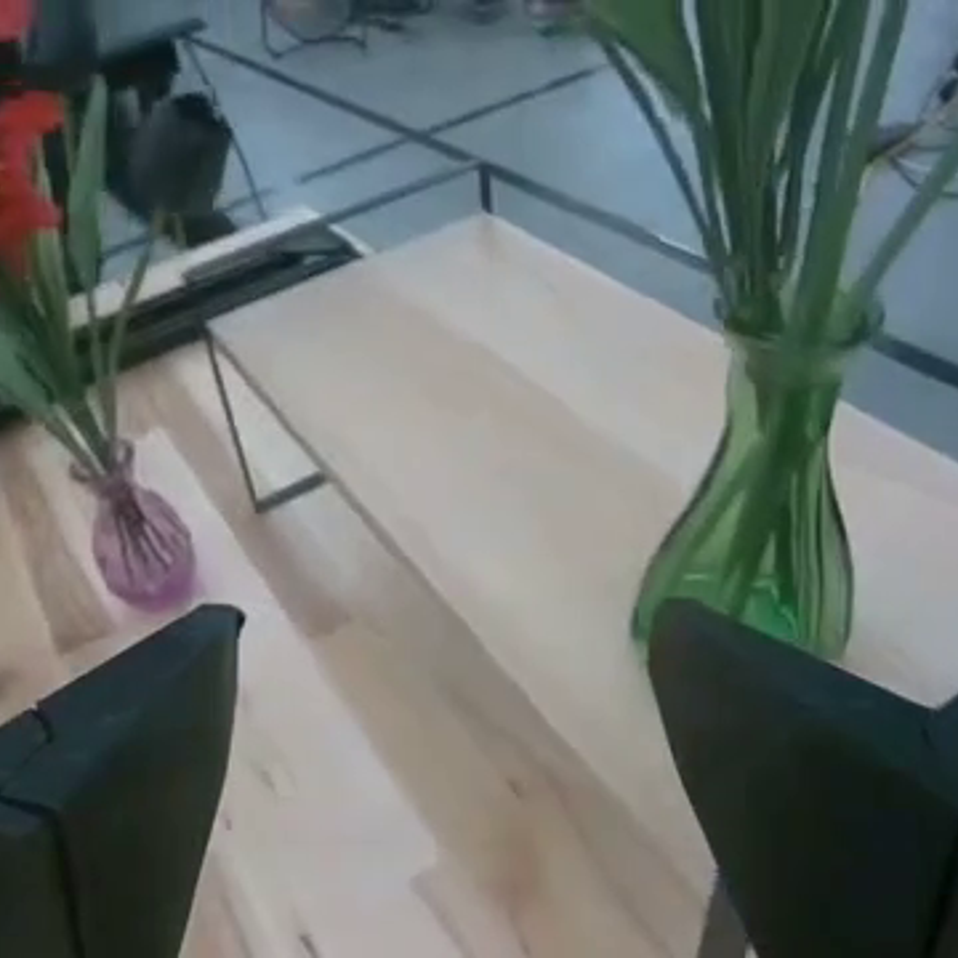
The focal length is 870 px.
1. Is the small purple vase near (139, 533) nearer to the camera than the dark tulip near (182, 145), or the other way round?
the dark tulip
